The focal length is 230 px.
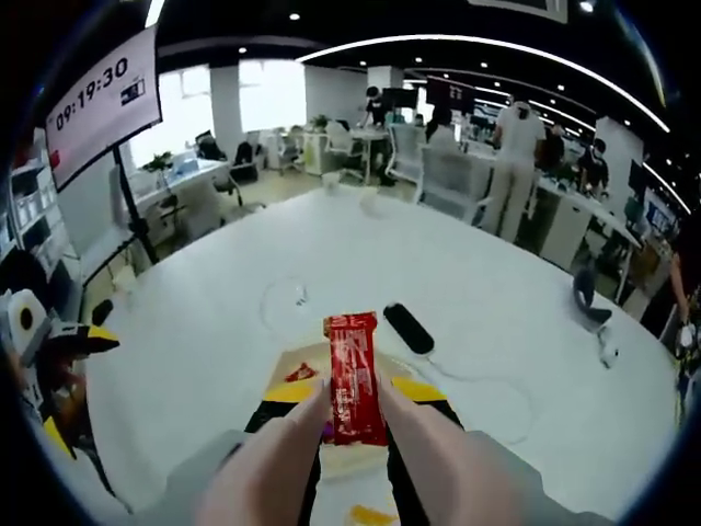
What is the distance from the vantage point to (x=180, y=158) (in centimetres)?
179.0

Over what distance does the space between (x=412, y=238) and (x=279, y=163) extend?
13.745 feet

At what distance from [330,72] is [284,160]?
2939 millimetres

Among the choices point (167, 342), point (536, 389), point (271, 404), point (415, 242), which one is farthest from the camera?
point (415, 242)

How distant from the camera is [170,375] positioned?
289mm

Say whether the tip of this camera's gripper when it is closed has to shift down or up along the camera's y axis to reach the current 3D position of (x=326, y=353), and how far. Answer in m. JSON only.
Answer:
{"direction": "down", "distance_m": 0.071}

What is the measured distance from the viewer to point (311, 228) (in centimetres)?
68.8

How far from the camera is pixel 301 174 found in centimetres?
382.0

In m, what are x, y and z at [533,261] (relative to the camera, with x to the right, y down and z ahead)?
(0.572, -0.032, 0.578)

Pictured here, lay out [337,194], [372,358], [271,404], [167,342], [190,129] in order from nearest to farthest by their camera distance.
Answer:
1. [271,404]
2. [372,358]
3. [167,342]
4. [337,194]
5. [190,129]

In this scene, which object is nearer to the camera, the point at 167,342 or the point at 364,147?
the point at 167,342

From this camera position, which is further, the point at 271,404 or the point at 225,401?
the point at 225,401

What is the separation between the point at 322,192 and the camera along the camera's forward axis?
0.952m

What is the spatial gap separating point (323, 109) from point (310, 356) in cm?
605.2

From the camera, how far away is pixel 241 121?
3.619 metres

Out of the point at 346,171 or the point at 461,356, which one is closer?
the point at 461,356

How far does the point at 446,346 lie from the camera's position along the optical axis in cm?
36.6

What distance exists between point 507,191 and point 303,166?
3.416 metres

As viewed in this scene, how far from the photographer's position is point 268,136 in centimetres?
385.9

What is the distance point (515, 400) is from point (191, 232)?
2605mm

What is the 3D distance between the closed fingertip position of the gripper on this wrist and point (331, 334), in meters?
0.032

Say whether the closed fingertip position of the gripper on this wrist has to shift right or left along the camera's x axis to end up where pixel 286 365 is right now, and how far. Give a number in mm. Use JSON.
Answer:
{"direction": "left", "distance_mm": 114}

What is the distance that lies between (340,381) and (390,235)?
1.901ft

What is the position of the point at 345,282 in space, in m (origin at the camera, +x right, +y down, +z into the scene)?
(-0.019, 0.023, 0.500)

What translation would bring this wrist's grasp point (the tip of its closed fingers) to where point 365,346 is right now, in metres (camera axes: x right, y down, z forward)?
(-0.005, -0.011, 0.004)

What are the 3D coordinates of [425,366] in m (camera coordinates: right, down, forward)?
(0.114, 0.153, 0.339)

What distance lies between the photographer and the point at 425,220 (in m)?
0.742
